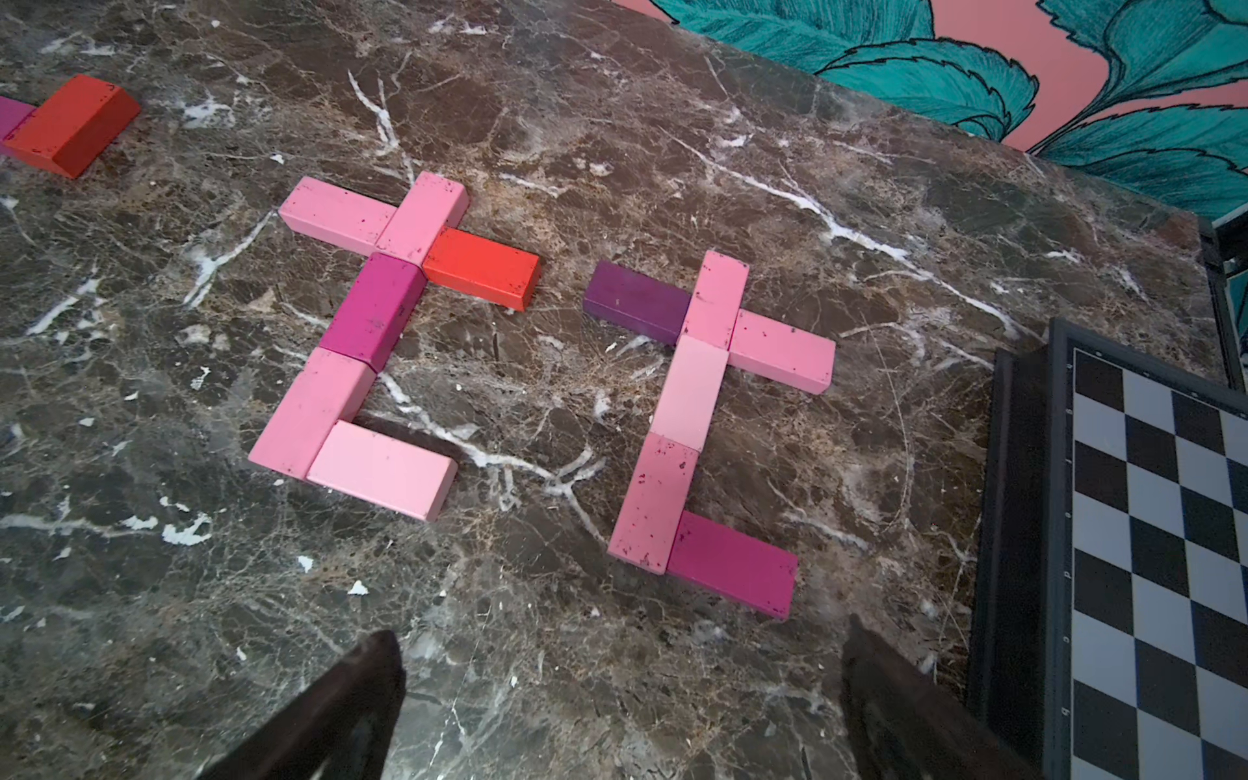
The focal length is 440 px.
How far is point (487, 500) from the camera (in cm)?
22.3
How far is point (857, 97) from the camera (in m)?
0.360
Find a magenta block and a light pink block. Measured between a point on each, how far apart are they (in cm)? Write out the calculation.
Magenta block: pixel (721, 559), depth ≈ 21.2 cm
Light pink block: pixel (643, 534), depth ≈ 21.2 cm
Offset in the image plane ≈ 3.9 cm
Depth offset = 21.2 − 21.2 = 0.0 cm
Distance = √(offset in the image plane² + depth offset²) = √(3.9² + 0.0²) = 3.9 cm
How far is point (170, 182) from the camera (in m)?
0.268
